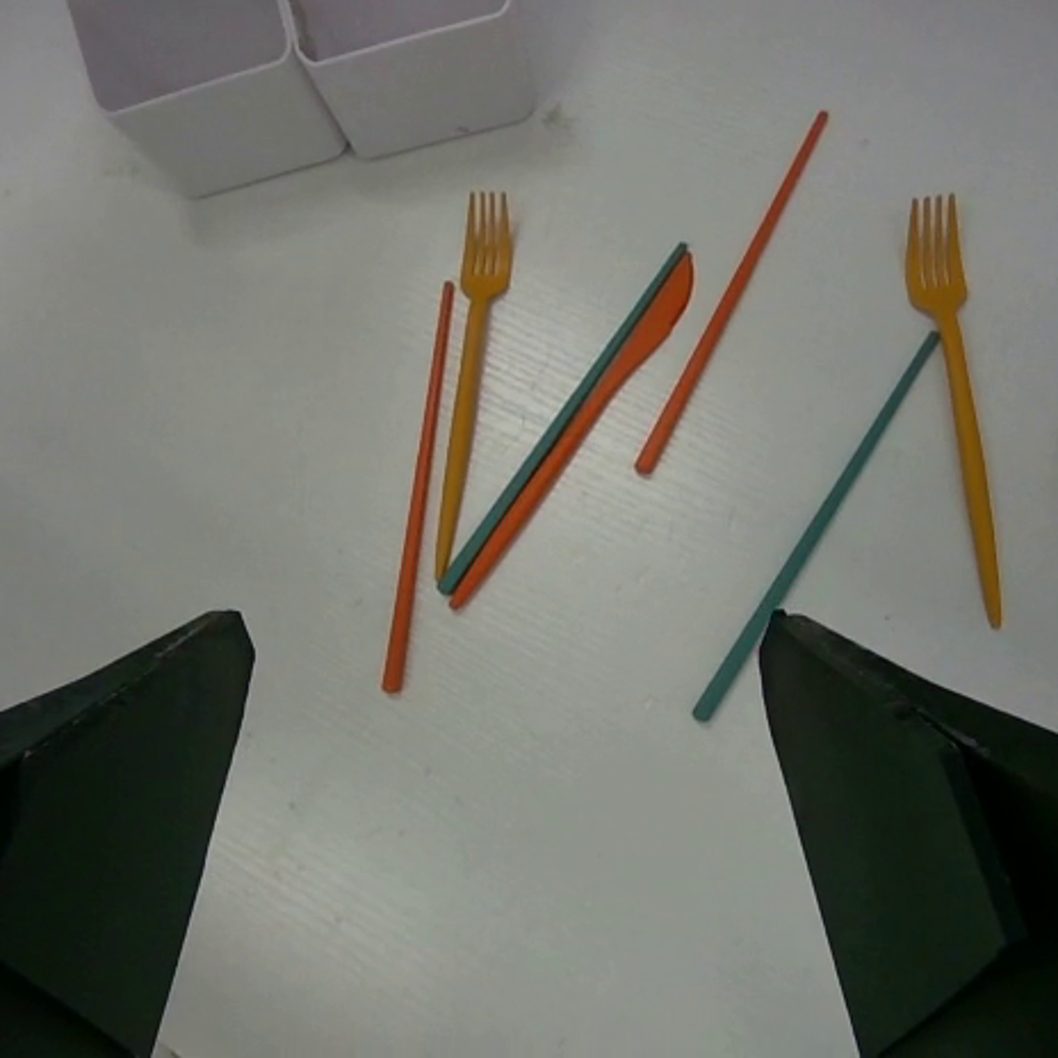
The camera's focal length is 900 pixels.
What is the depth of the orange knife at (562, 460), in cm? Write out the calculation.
Physical size ≈ 17.8 cm
Endpoints: (462, 606), (694, 270)
Size in pixels = √((694 - 462)² + (606 - 270)²) = 408 px
Depth = focal length · physical size / size in pixels = 900 · 17.8 / 408 = 39.3 cm
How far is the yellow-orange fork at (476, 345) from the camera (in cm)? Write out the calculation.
Physical size ≈ 17.8 cm
Endpoints: (450, 565), (495, 192)
Size in pixels = √((495 - 450)² + (565 - 192)²) = 376 px
Depth = focal length · physical size / size in pixels = 900 · 17.8 / 376 = 42.6 cm
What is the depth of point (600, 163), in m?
0.42
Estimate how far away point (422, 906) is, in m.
0.35
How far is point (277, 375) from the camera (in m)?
0.42
